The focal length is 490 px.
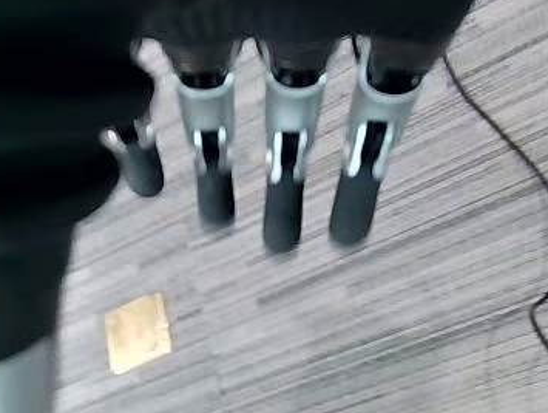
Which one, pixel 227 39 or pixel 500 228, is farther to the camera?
pixel 500 228

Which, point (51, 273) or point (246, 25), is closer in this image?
point (246, 25)

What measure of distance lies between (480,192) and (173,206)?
46.4cm

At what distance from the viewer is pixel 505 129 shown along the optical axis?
0.683 meters

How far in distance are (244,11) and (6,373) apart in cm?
10.5

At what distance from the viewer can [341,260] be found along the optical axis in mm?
691

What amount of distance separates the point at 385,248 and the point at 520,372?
0.223m

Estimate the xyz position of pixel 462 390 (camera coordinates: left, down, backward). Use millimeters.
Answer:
(-232, 227, -591)

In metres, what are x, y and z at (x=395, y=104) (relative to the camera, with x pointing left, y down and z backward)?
(-0.033, -0.027, -0.136)

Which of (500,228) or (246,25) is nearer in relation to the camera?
(246,25)

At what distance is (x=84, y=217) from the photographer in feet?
0.334

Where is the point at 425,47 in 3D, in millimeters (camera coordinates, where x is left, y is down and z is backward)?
(-30, -31, -103)

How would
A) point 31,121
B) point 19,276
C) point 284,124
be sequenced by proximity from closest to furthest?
point 31,121 → point 19,276 → point 284,124

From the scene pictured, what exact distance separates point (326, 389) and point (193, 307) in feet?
0.774

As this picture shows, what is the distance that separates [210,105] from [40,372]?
0.092 metres

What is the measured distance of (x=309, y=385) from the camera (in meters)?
0.642

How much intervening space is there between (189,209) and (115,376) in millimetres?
290

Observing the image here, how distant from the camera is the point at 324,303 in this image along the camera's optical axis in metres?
0.676

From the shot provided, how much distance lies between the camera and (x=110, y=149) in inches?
4.05

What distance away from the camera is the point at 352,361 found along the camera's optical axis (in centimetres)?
63.8

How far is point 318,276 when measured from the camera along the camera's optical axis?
693 millimetres

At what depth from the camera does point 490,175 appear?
66.8cm

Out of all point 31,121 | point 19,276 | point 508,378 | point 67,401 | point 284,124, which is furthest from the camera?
point 67,401
